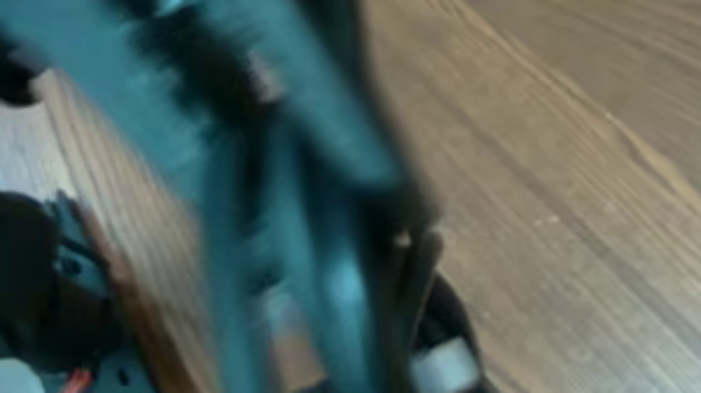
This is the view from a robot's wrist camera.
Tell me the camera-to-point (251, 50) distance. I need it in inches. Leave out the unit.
3.3
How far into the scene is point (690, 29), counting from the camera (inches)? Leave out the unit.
21.5
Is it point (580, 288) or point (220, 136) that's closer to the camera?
point (220, 136)
